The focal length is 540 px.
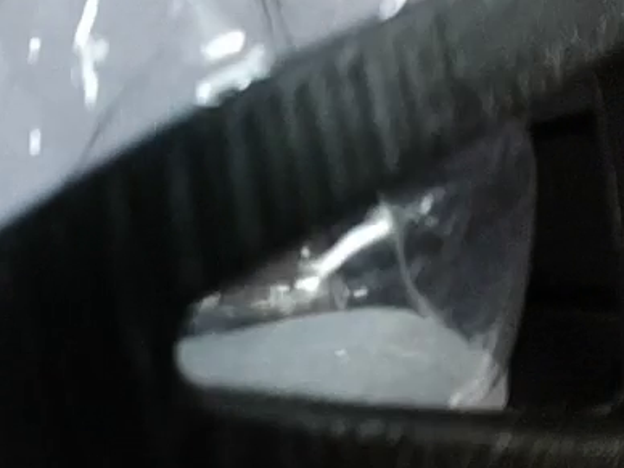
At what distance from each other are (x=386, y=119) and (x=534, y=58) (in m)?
0.01

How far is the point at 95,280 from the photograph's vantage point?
26 mm

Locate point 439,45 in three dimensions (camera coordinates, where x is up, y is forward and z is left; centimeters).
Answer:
(1.1, 3.0, -0.8)

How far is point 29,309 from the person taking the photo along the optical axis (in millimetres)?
26

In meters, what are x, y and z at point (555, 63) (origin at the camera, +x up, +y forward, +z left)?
(0.011, 0.030, -0.015)

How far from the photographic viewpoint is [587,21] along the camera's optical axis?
0.03m

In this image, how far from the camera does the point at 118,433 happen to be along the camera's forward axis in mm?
27

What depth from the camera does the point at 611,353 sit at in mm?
68

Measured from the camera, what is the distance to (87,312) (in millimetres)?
27

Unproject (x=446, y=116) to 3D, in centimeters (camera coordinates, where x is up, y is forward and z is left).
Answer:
(0.7, 3.0, -0.8)

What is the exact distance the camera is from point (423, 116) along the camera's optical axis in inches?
1.19

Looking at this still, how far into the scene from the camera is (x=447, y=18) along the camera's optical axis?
0.03m

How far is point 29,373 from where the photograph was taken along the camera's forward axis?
26 millimetres
